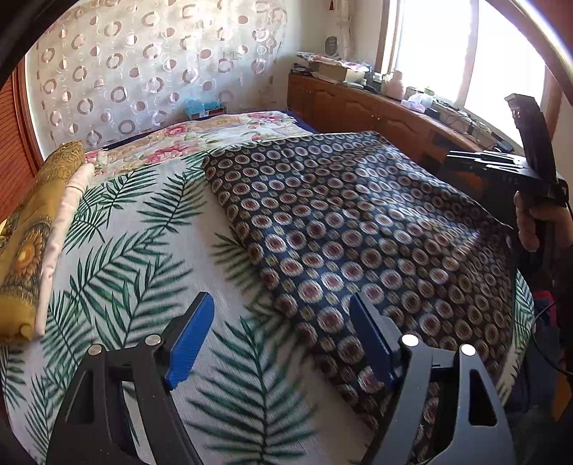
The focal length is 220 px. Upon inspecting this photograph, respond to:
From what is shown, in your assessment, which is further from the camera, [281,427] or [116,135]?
[116,135]

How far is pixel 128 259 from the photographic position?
0.160 meters

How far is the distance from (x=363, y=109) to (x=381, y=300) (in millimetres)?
1531

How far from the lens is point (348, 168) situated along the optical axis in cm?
24.2

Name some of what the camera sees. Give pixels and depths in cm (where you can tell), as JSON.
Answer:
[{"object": "palm-leaf sheet", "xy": [118, 250], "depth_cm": 16.5}, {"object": "yellow pillow", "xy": [32, 243]}, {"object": "dark blue garment", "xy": [358, 229], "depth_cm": 17.8}]

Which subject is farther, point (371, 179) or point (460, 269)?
point (371, 179)

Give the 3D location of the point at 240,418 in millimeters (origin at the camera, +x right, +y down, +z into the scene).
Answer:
(-23, 102, 96)

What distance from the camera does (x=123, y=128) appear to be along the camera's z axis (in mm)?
1305

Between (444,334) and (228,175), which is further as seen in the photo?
(228,175)

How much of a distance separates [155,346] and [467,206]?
1.074ft

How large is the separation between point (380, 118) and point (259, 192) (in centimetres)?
138.8

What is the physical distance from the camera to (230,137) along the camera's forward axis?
980mm

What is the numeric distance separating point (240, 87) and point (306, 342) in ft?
6.702

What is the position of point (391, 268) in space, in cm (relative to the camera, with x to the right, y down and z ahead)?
(8.5, 2.1, 15.4)

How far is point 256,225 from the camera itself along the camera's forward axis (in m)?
0.172

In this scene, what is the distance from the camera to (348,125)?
141.1 centimetres

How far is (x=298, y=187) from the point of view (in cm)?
21.2

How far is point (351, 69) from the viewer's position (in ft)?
4.001
